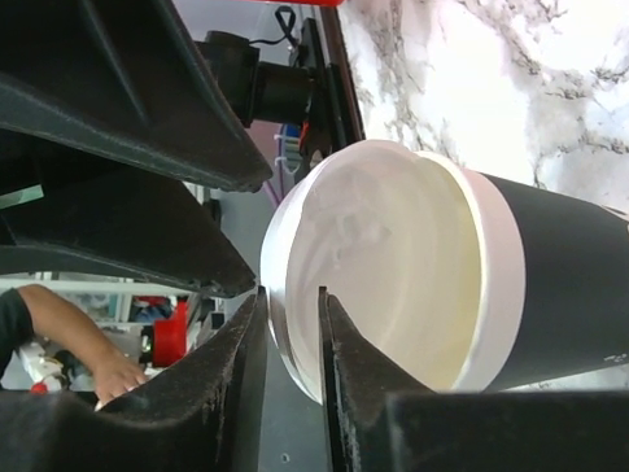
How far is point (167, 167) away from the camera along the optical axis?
5.53 inches

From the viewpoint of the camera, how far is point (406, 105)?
39.1 cm

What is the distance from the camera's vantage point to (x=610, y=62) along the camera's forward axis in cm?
23.0

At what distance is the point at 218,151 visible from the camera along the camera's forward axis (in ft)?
0.475

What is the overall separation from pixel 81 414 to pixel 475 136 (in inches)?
12.10

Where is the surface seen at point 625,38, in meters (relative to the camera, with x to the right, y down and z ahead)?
(0.138, -0.087, 0.223)

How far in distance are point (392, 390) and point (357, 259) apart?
10.0cm

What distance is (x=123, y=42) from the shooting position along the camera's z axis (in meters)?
0.157

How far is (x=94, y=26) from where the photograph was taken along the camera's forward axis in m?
0.151

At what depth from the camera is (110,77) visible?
0.489 ft

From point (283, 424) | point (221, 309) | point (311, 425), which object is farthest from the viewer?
point (221, 309)

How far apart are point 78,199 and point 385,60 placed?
302mm

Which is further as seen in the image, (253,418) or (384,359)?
(253,418)

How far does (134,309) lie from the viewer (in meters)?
2.349

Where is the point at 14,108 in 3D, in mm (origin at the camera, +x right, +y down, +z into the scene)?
(-80, -34, 135)

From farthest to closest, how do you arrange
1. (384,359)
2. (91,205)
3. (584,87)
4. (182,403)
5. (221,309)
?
(221,309) > (584,87) > (91,205) > (384,359) > (182,403)

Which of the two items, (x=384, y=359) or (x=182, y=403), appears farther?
(x=384, y=359)

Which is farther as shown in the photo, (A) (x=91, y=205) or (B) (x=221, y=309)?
(B) (x=221, y=309)

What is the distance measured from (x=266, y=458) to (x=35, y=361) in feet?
2.399

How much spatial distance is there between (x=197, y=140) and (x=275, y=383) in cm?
52.7

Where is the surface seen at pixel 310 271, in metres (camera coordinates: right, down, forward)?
(-0.001, 0.012, 0.169)

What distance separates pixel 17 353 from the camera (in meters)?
1.132

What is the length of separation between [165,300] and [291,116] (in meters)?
1.882
